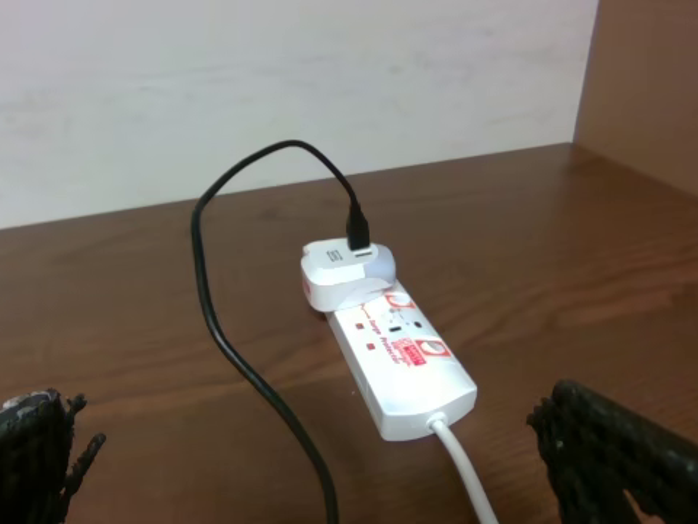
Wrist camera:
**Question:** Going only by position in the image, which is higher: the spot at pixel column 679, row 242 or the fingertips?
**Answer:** the spot at pixel column 679, row 242

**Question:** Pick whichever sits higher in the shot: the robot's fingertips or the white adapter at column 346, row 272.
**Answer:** the white adapter at column 346, row 272

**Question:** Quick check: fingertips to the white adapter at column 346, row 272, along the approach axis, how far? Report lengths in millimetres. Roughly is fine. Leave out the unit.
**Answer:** 240

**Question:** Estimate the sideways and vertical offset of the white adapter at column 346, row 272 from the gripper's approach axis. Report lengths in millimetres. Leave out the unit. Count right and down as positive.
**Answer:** [36, 81]

